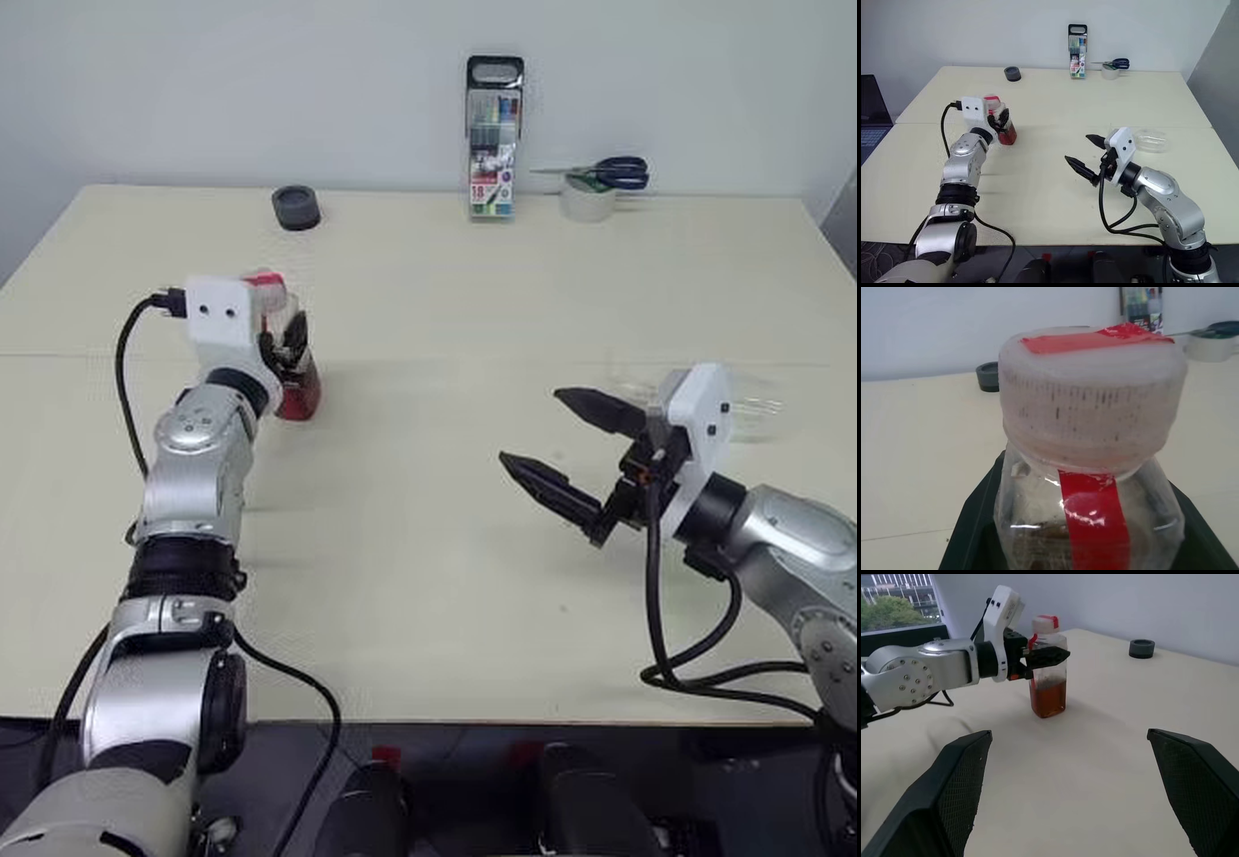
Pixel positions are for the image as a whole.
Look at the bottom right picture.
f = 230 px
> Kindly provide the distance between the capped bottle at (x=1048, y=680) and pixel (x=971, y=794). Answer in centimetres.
30.3
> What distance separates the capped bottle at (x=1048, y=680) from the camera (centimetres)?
36.8
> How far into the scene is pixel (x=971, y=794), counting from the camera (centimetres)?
7.7
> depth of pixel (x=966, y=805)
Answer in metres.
0.073
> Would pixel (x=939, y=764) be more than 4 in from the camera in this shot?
no
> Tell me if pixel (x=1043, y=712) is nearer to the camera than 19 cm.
no
